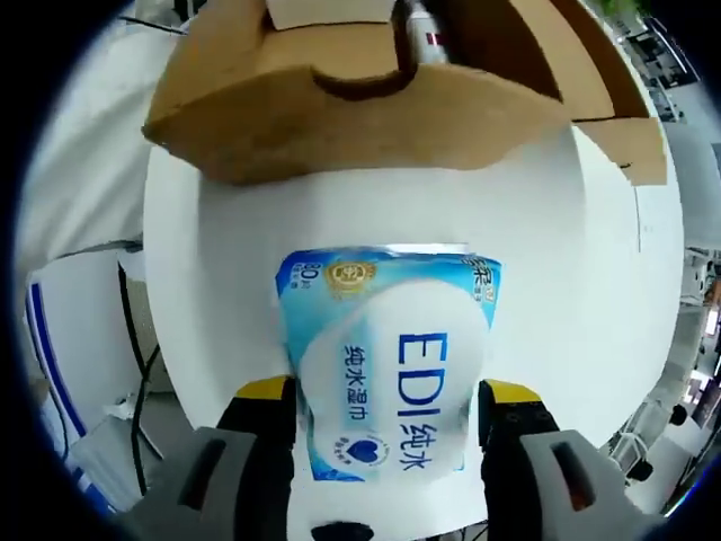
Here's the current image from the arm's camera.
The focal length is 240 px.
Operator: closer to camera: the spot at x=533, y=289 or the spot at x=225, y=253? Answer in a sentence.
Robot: I'd say the spot at x=225, y=253.
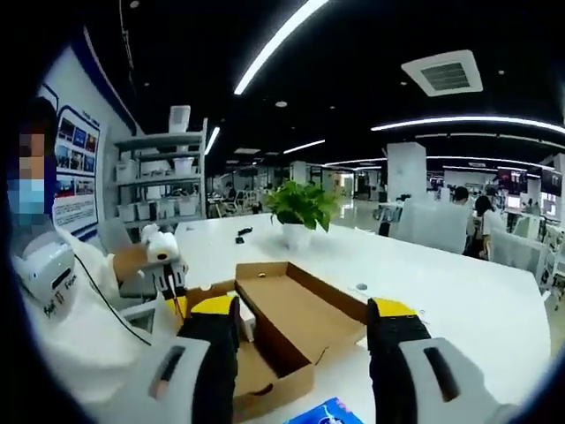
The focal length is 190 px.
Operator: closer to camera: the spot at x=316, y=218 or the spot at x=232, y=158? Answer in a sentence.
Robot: I'd say the spot at x=316, y=218.
